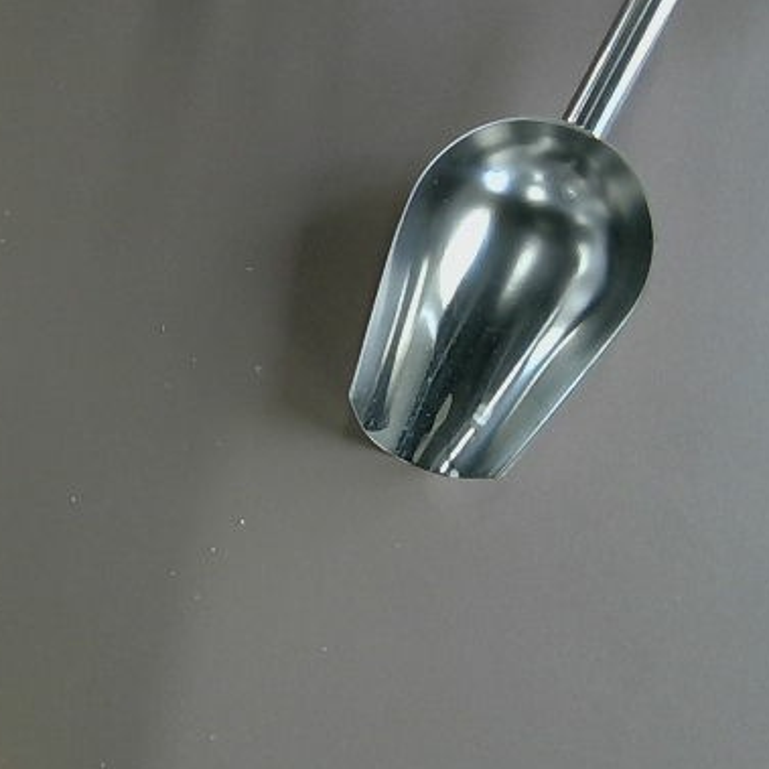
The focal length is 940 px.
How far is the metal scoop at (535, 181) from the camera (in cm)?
35.8
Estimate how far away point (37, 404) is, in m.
0.391
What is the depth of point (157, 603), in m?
0.385
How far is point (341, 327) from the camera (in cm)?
39.6
